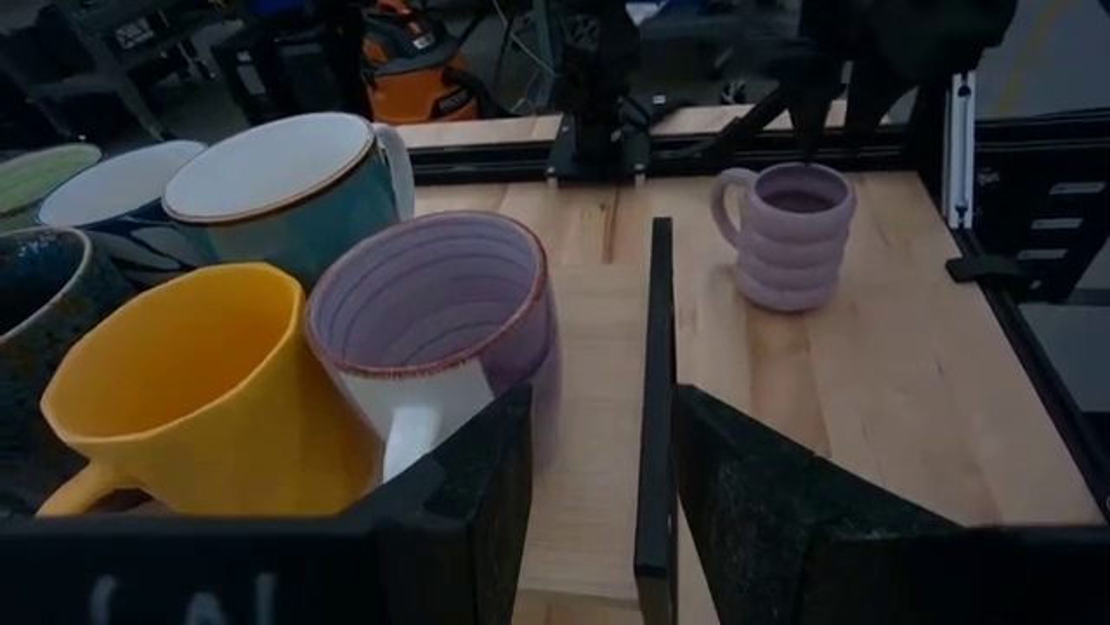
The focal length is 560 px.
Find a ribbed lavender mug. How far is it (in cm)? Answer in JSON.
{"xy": [788, 240], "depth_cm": 46.4}
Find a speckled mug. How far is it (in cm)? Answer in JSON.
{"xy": [40, 322], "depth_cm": 19.7}
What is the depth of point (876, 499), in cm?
6.3
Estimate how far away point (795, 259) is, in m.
0.472
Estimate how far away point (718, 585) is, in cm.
8.4
